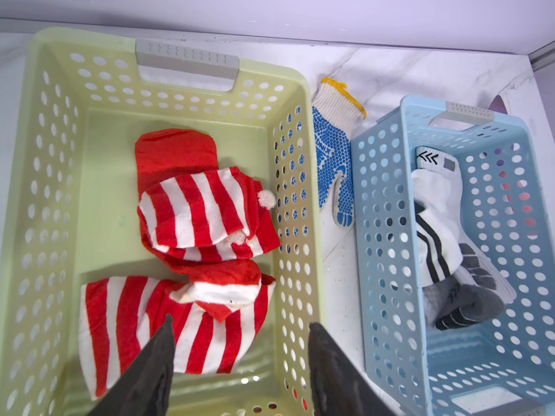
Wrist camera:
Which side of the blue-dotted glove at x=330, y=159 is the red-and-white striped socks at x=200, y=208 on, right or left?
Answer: left
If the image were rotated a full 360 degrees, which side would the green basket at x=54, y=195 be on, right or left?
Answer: left
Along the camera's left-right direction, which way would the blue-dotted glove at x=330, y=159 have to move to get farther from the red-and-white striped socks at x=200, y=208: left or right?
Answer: right
